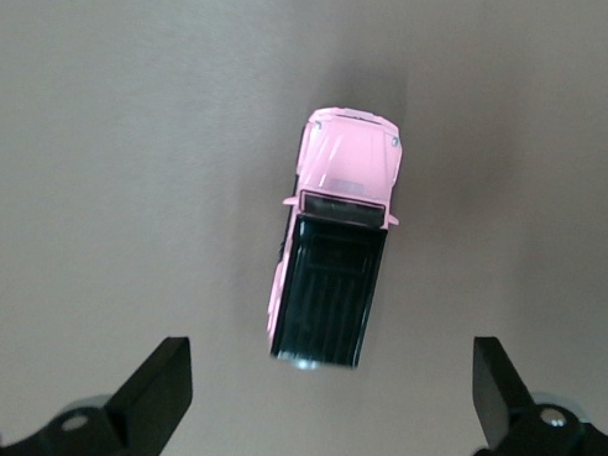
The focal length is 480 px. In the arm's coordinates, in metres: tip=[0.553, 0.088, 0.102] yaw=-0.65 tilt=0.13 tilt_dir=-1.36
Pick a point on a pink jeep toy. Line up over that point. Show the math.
Pink jeep toy: at (350, 152)
Where the gripper would land: (329, 280)
Error right in the picture ≈ 0.013 m
Error up in the picture ≈ 0.056 m
Picture right, in the arm's axes = (cos(yaw), sin(yaw)) = (cos(-0.65), sin(-0.65)) = (0.796, -0.605)
Picture up, in the arm's axes = (-sin(yaw), cos(yaw)) = (0.605, 0.796)
Move = error right × picture right + error up × picture up = 0.013 × (0.796, -0.605) + 0.056 × (0.605, 0.796) = (0.044, 0.037) m
Goal = tip + move = (0.553, 0.088) + (0.044, 0.037) = (0.597, 0.125) m
Length of the move = √(0.044² + 0.037²) = 0.057 m
Lined up to begin with (within 0.02 m)? 0.057 ≥ 0.02, so no
